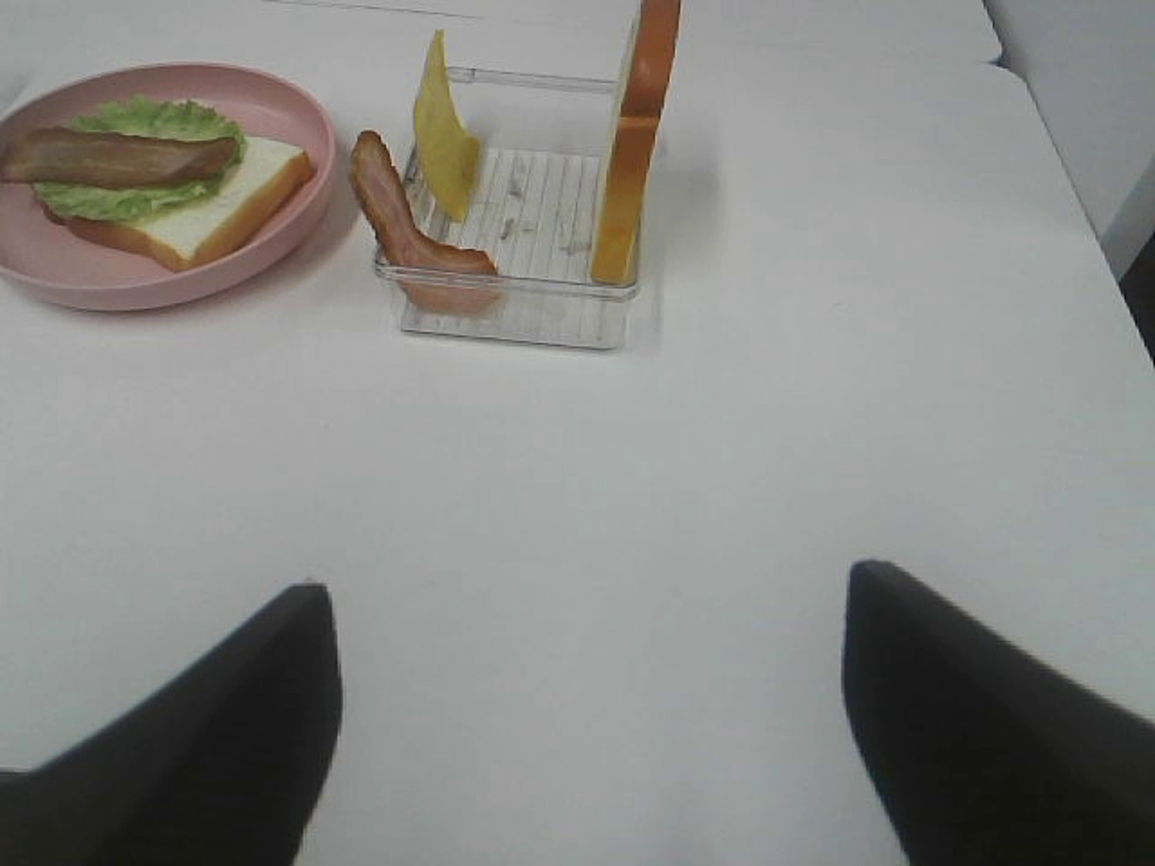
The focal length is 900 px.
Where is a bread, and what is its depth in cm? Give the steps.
Position in the image: (199, 233)
Edge pixels: (123, 248), (310, 162)
Size in the image = sqrt((310 - 123)^2 + (248 - 162)^2) = 206 px
Physical size: about 11.3 cm
Depth = focal length * physical size / size in the image = 900 * 11.3 / 206 = 49.4 cm
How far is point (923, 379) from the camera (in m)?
0.47
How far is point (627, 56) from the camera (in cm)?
44.8
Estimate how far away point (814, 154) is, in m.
0.59
